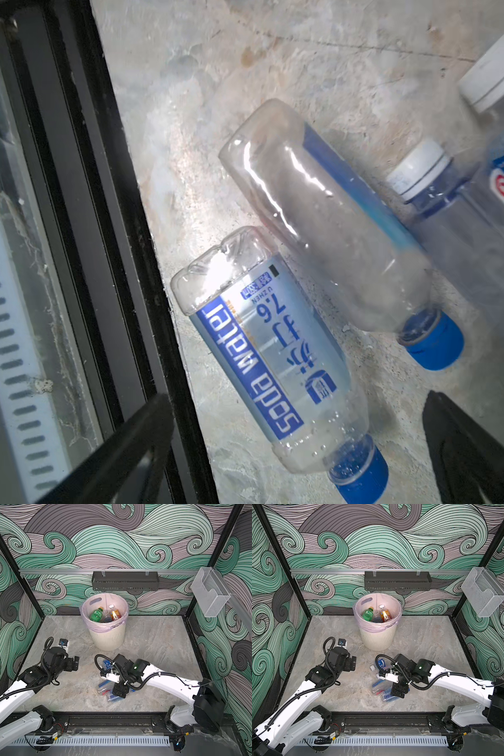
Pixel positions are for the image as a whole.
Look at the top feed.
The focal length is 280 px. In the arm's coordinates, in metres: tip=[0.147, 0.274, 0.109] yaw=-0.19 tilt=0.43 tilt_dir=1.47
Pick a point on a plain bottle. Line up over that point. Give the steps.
Plain bottle: at (327, 227)
Spot straight below the gripper: (296, 352)
Error right in the image: about 0.015 m
Error up in the image: about 0.058 m
Image right, in the arm's axes = (cos(yaw), sin(yaw)) = (cos(-0.19), sin(-0.19)) = (0.982, -0.189)
Image up, in the arm's axes = (-sin(yaw), cos(yaw)) = (0.189, 0.982)
Move = error right * image right + error up * image up = 0.015 * (0.982, -0.189) + 0.058 * (0.189, 0.982) = (0.026, 0.054) m
Target = tip + move = (0.147, 0.274) + (0.026, 0.054) = (0.173, 0.328) m
Distance to move = sqrt(0.026^2 + 0.054^2) = 0.060 m
Already lined up (within 0.02 m)? 0.060 >= 0.02, so no
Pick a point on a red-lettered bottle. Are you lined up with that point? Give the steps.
Red-lettered bottle: at (492, 244)
Spot straight below the gripper: (296, 352)
Error right in the image: about 0.100 m
Error up in the image: about 0.050 m
Image right, in the arm's axes = (cos(yaw), sin(yaw)) = (cos(-0.19), sin(-0.19)) = (0.982, -0.189)
Image up, in the arm's axes = (-sin(yaw), cos(yaw)) = (0.189, 0.982)
Move = error right * image right + error up * image up = 0.100 * (0.982, -0.189) + 0.050 * (0.189, 0.982) = (0.108, 0.030) m
Target = tip + move = (0.147, 0.274) + (0.108, 0.030) = (0.255, 0.304) m
Distance to move = sqrt(0.108^2 + 0.030^2) = 0.112 m
Lined up (within 0.02 m)? 0.112 >= 0.02, so no
